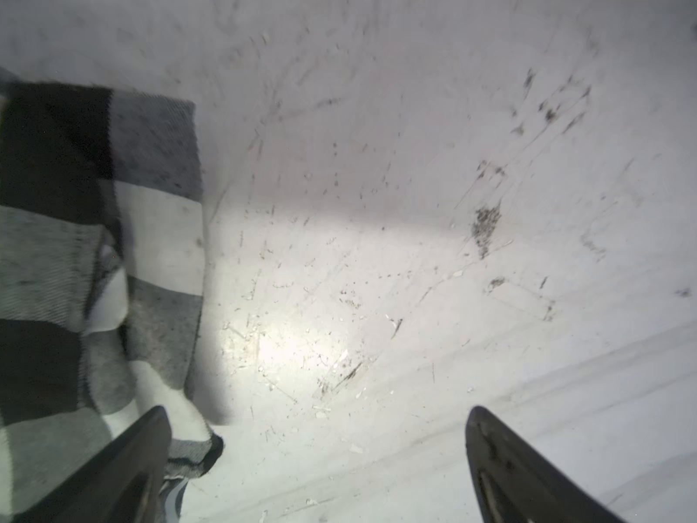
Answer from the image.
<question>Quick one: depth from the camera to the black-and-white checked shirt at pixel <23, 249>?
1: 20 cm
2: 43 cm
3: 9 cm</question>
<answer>3</answer>
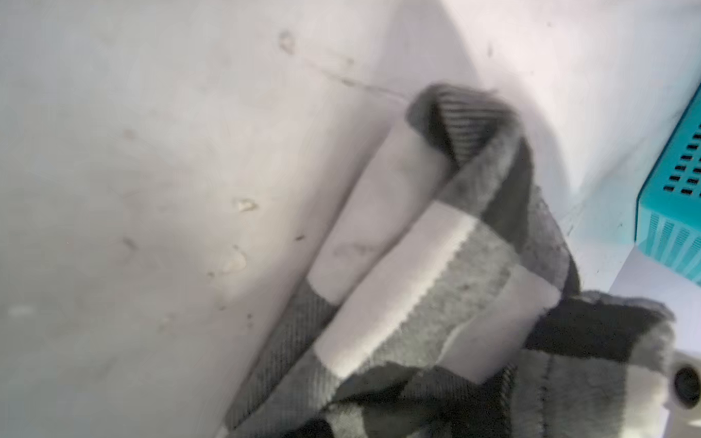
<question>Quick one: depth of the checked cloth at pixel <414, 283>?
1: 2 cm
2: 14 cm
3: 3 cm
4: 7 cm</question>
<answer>4</answer>
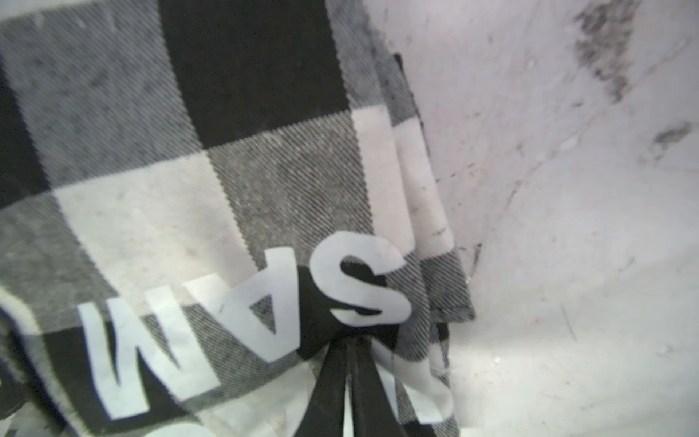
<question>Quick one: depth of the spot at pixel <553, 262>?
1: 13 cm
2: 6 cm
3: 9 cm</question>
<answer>3</answer>
